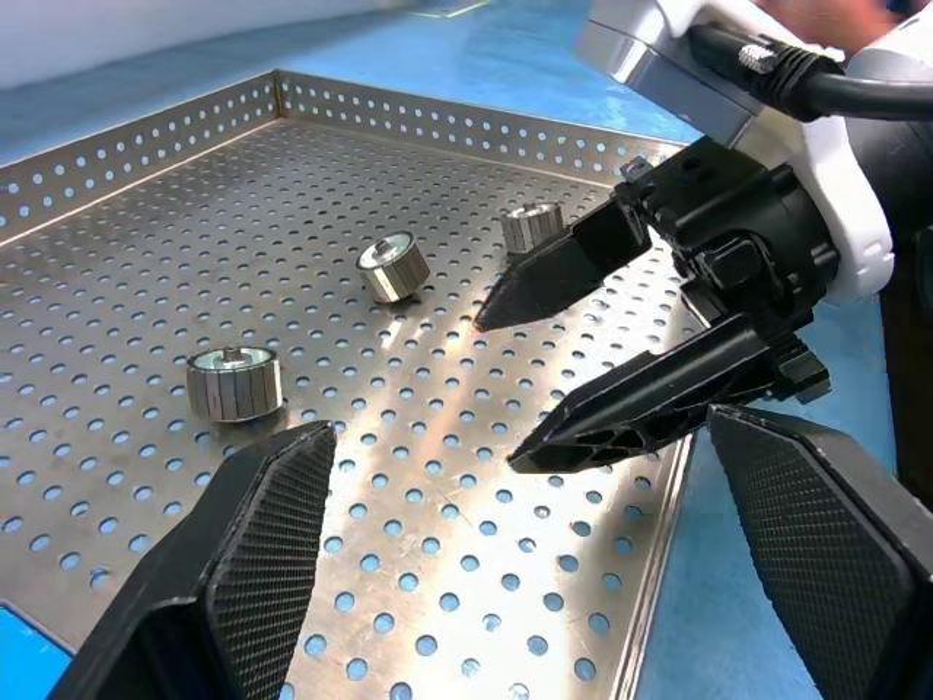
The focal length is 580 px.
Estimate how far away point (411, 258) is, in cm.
29.4
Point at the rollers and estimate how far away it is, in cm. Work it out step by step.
Location: (235, 385)
Opposite edges: (187, 389), (280, 380)
Span in the image = sqrt((280 - 187)**2 + (389 - 380)**2) = 93 px
True span ~ 3.6 cm
Depth = focal length * true span / span in the image = 580 * 3.6 / 93 = 22.5 cm
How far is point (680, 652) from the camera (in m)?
0.174
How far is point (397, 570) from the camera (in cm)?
19.0
